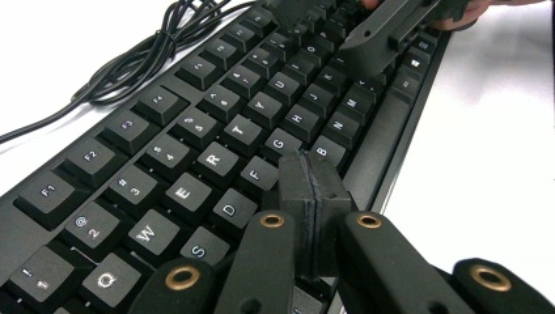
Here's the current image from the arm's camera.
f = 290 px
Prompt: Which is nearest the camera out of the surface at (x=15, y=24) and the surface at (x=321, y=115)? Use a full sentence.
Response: When the surface at (x=15, y=24) and the surface at (x=321, y=115) are compared by distance to the camera, the closer is the surface at (x=321, y=115).

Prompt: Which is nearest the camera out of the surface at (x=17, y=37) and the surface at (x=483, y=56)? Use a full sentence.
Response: When the surface at (x=17, y=37) and the surface at (x=483, y=56) are compared by distance to the camera, the closer is the surface at (x=17, y=37).

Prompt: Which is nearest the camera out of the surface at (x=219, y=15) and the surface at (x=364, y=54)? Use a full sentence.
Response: When the surface at (x=219, y=15) and the surface at (x=364, y=54) are compared by distance to the camera, the closer is the surface at (x=364, y=54).

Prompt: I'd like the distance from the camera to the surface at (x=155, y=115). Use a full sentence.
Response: The photo places the surface at (x=155, y=115) at a depth of 0.130 m.

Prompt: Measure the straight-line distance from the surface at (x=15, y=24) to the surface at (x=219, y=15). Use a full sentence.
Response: The surface at (x=15, y=24) and the surface at (x=219, y=15) are 0.126 m apart.

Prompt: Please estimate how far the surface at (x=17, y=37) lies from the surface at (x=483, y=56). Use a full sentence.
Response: Measured in 3D, the distance from the surface at (x=17, y=37) to the surface at (x=483, y=56) is 0.332 m.

